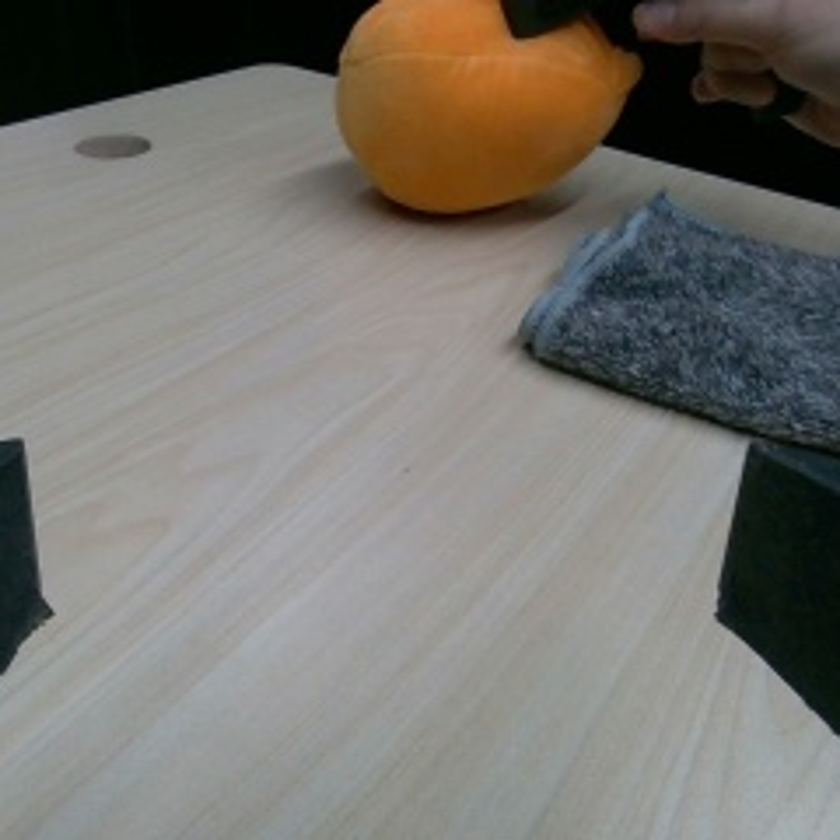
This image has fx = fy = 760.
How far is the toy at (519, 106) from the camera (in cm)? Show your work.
Physical size: about 14.6 cm
Edges: (337, 106), (621, 106)
Apparent size = 621 - 337 = 284 px
Distance from the camera = focal length * physical size / apparent size = 760 * 14.6 / 284 = 39.1 cm
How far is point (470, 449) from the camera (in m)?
0.269
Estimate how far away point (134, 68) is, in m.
1.513
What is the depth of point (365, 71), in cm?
37.3
